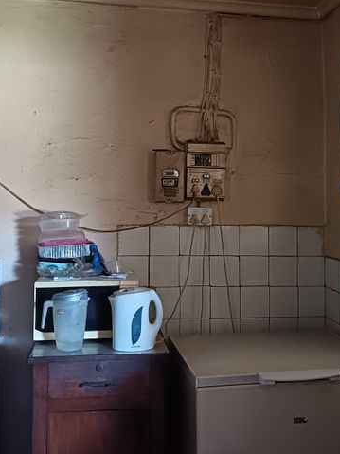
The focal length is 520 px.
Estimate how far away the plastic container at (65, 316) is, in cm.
203.7
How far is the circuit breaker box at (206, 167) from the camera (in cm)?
256.1
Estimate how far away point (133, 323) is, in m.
2.053
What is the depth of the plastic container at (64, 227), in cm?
229.4
